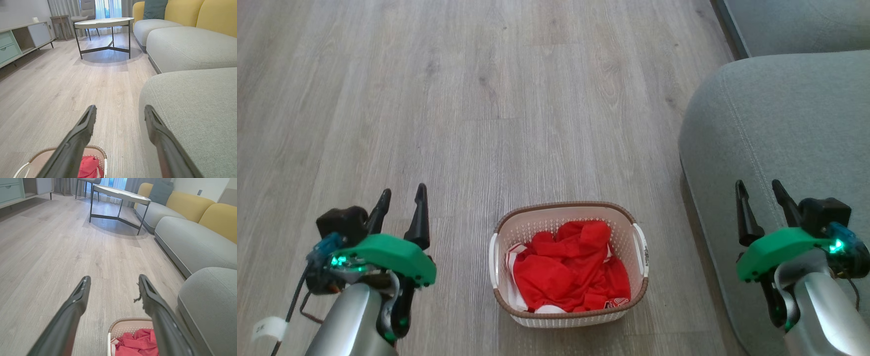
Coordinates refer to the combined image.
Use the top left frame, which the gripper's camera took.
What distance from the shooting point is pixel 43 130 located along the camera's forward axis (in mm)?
761

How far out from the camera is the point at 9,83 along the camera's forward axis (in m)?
1.371

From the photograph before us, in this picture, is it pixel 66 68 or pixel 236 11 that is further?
pixel 66 68

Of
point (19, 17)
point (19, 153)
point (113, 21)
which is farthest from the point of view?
point (19, 17)

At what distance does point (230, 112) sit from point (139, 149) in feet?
1.410

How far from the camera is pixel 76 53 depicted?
2.124 metres

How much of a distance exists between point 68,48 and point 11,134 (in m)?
2.086

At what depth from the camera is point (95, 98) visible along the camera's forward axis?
0.983 metres

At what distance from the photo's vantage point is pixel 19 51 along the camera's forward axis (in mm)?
1674

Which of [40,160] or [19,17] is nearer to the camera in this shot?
[40,160]

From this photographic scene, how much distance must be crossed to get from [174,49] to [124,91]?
0.493 metres

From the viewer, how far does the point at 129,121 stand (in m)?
0.758

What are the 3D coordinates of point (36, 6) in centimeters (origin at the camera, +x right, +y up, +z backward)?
(-206.1, 207.6, -299.2)

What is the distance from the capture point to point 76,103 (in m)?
0.949

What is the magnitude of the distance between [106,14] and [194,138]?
4.196 m

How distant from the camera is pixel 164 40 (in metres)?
1.054

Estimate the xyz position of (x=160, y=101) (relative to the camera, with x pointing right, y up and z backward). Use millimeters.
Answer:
(129, -40, -378)
